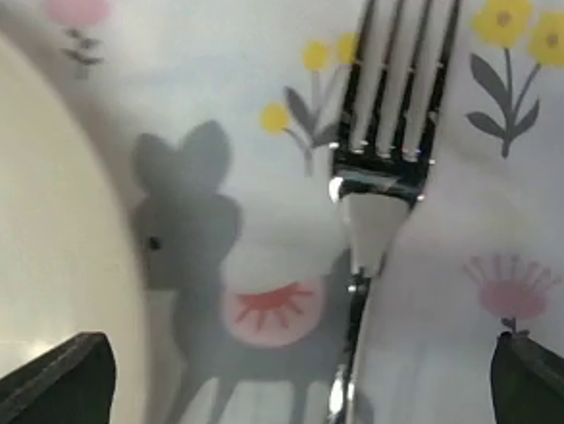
**What's the range from the camera to the fork seen at (355, 345)? No need to be exact. Tell me briefly.**
The depth is 20 cm.

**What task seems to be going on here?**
Setting or clearing a table

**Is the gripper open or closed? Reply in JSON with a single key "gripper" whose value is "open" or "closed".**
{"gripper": "open"}

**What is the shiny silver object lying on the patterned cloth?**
It is a metal fork.

**how far away is the spot at (243, 371) from the camera in this shot
No need to be exact. Tell me briefly.**
It's 21 cm away.

**How far away from the viewer does the spot at (14, 224) sit? No need to be exact. Tell me briefly.**
About 20 cm from the camera.

